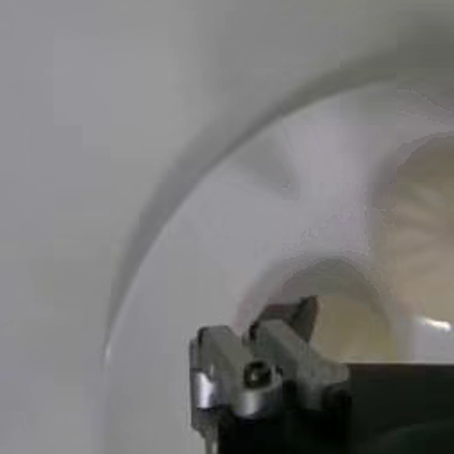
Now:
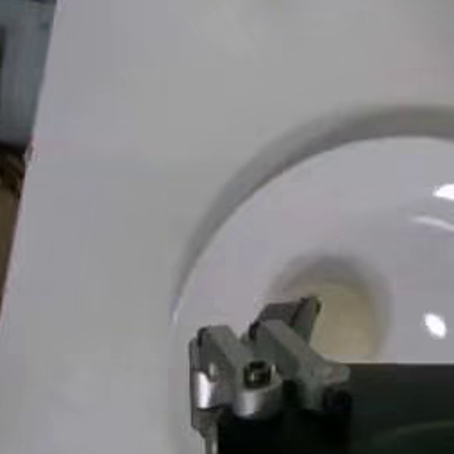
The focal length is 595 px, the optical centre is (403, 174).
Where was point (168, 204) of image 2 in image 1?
[94, 201]
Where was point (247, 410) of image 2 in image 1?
on the gripper
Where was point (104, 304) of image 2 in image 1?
[15, 348]
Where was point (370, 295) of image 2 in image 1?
[384, 300]
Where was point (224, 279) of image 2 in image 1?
[179, 297]
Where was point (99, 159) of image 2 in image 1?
out of view
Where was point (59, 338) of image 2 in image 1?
out of view
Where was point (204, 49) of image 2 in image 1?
out of view
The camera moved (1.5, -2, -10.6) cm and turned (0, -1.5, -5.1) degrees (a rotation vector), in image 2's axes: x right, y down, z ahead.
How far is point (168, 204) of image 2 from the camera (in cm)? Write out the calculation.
In image 1: (94, 201)
Lens distortion: small
Corrected for the turn = (94, 201) rotated by (0, 1.5, 5.1) degrees = (112, 174)
Parallax in x = 112 - 168 = -56 px
Pixels from centre = 112 - 403 = -291 px
Depth = (focal length * move right - pixels from centre * move ahead) / parallax = (595 * 1.5 - (-291) * (-10.6)) / (-56) = (892.5 - 3084.6) / (-56) = -2192.1 / (-56) = 39.1 cm
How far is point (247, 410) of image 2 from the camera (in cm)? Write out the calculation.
In image 1: it moves with the camera, so can't triangulate
Depth: about 14.0 cm
